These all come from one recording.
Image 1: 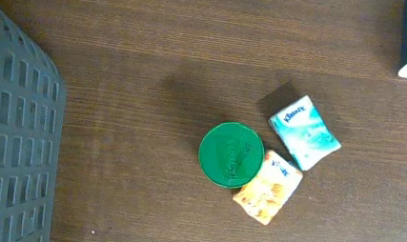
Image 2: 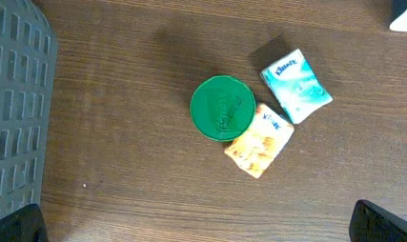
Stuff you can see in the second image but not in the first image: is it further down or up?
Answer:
down
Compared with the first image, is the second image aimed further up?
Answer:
no
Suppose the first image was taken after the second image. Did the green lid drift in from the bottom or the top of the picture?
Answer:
the top
